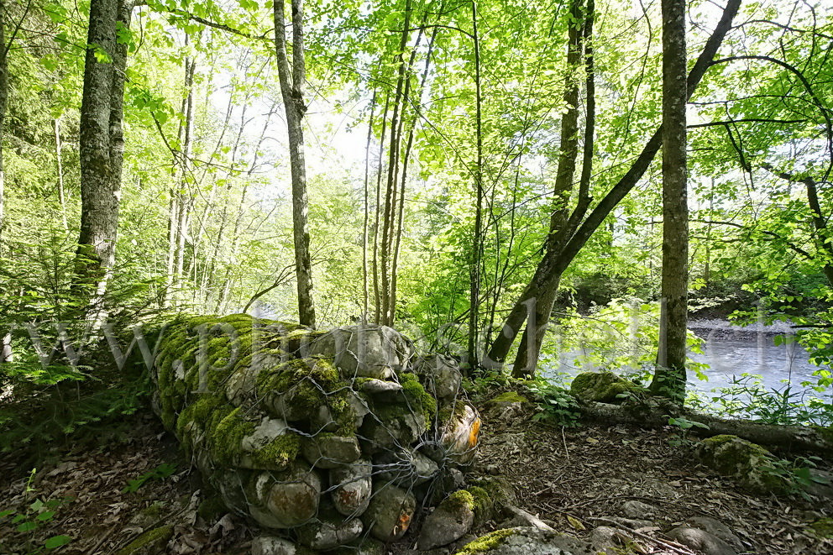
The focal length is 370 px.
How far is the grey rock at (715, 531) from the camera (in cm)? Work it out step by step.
Endpoints: (690, 518), (744, 549)
Real size ≈ 39.9 cm
Apparent size = √((744 − 690)² + (549 − 518)²) = 62 px
Distance = focal length × real size ÷ apparent size = 370 × 39.9 ÷ 62 = 238.1 cm
